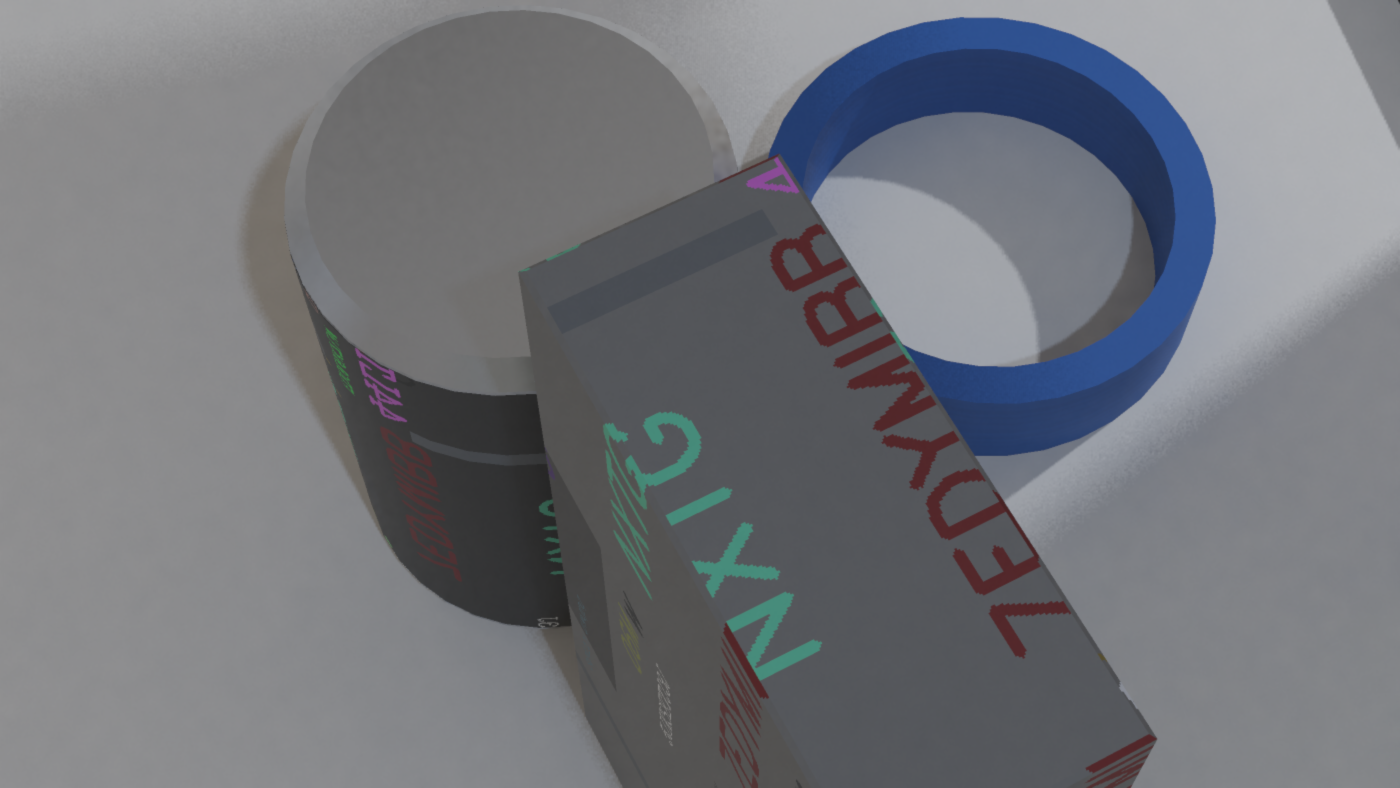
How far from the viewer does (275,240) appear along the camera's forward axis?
49.2cm

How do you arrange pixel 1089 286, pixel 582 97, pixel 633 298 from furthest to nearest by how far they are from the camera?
pixel 1089 286 → pixel 582 97 → pixel 633 298

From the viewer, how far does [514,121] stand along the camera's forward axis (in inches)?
14.72

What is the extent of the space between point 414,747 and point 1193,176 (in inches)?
7.67

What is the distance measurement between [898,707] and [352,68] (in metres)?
0.171

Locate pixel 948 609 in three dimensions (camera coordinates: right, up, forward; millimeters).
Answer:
(29, -25, 267)

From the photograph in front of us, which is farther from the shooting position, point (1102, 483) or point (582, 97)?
point (1102, 483)

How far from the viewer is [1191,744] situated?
44.0 cm

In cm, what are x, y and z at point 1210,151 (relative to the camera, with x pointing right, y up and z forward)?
(11.2, 5.3, 50.1)

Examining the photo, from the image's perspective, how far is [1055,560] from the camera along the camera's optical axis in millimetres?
457

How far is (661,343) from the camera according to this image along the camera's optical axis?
0.283 metres

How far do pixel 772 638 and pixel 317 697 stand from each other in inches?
7.88

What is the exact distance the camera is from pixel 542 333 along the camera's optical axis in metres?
0.292

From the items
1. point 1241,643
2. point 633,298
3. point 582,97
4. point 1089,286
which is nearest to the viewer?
point 633,298

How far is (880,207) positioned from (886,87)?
0.026m

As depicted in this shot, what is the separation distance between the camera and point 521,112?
37.5 centimetres

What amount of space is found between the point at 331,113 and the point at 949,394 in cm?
13.9

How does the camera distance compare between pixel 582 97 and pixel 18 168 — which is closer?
pixel 582 97

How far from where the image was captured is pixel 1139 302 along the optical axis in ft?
1.588

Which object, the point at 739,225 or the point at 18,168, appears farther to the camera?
the point at 18,168

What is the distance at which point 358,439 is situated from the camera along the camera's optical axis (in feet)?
1.337

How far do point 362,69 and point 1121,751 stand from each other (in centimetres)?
18.4

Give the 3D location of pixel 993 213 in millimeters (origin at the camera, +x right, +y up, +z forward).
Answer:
(63, 39, 494)
